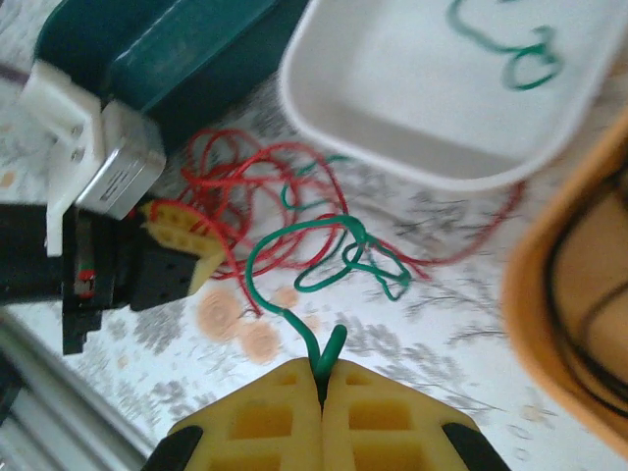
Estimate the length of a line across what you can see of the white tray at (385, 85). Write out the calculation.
Physical span ≈ 15.8 cm
Edge pixels: (281, 95), (594, 95)
Apparent span = 594 - 281 = 313 px
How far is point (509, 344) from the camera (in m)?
0.220
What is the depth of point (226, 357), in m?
0.284
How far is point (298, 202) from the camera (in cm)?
28.5
